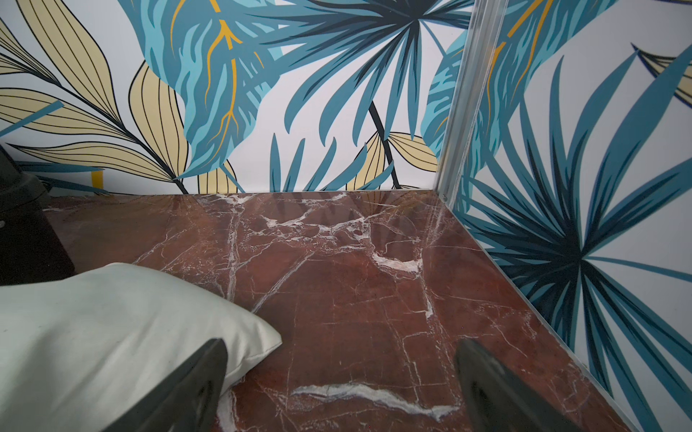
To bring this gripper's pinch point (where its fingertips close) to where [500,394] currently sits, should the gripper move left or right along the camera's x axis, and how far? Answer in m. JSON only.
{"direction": "right", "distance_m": 0.046}

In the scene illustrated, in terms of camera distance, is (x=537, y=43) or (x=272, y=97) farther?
(x=272, y=97)

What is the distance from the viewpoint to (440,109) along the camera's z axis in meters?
0.461

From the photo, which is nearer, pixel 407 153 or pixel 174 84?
pixel 174 84

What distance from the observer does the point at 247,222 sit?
388 mm

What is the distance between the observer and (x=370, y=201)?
44.8 cm

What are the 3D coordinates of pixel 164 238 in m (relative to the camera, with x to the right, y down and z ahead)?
(-0.252, 0.035, 0.349)

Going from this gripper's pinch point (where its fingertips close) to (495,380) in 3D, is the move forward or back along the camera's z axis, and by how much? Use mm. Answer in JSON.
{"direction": "back", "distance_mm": 23}

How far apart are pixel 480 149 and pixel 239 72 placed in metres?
0.432

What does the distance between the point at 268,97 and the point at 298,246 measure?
25.6cm

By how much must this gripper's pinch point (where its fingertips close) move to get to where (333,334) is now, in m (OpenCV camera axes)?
(-0.007, 0.061, 0.143)

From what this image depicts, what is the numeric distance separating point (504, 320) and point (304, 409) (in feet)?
0.708

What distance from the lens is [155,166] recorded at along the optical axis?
461mm

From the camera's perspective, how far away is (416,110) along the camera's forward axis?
1.504ft

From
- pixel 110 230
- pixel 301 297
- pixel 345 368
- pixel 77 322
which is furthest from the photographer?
pixel 110 230

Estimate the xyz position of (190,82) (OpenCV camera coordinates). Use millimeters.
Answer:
(-248, -201, 403)

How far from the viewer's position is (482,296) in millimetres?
282

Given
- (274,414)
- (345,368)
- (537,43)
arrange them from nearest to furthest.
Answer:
(274,414) → (345,368) → (537,43)

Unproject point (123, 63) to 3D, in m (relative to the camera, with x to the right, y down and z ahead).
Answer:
(-0.342, -0.218, 0.382)

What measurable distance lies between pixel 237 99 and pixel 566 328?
563 mm

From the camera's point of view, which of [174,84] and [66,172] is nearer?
[174,84]

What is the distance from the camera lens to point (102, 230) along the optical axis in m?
0.359

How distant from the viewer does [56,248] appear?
0.868 ft

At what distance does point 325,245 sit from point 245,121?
10.43 inches

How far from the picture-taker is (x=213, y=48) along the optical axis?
385 millimetres

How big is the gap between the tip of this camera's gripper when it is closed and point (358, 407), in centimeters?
13.3

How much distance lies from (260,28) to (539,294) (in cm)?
54.1
